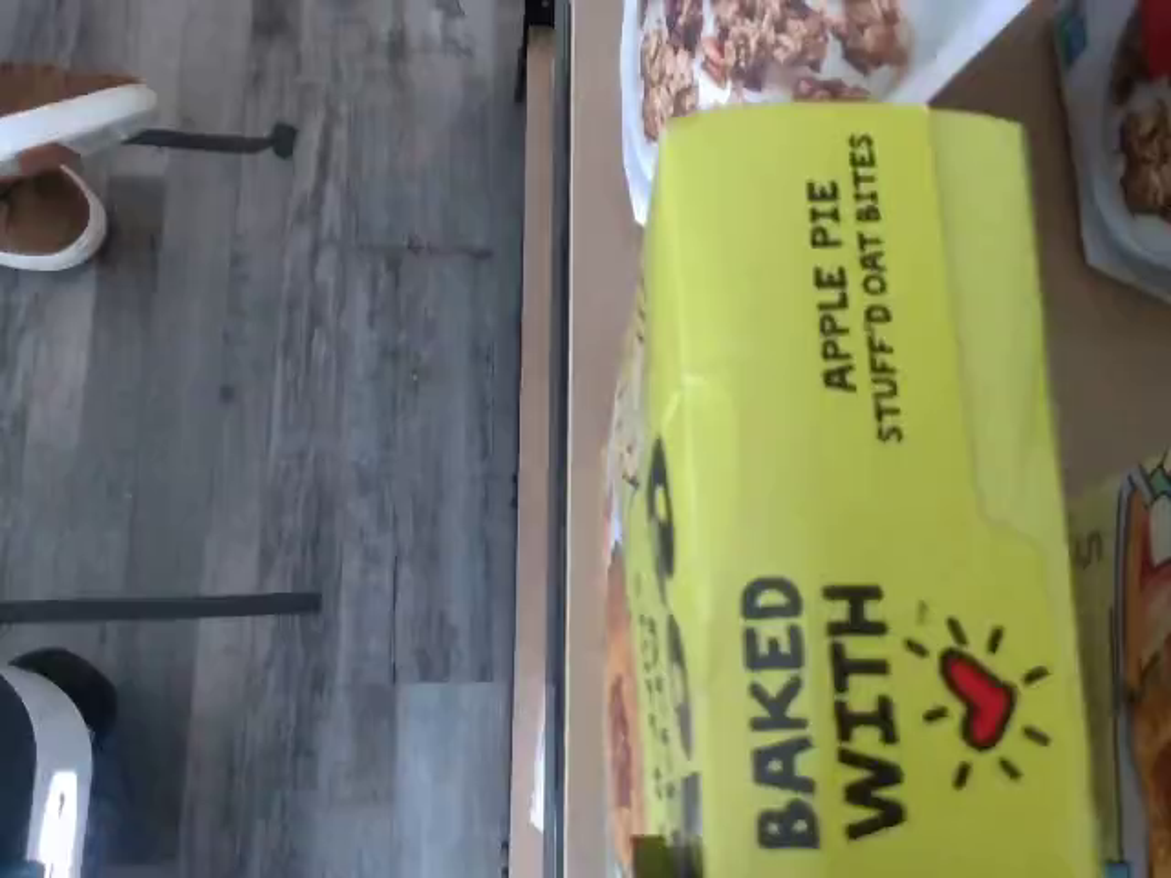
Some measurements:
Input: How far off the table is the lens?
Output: About 10.9 in
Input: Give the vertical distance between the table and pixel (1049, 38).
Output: About 0.0 in
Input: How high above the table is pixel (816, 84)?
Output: About 3.4 in
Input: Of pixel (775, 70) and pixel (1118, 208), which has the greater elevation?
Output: Pixel (775, 70)
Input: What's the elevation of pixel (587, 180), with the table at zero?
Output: About 0.0 in
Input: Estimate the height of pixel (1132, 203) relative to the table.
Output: About 1.0 in
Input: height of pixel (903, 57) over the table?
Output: About 4.2 in
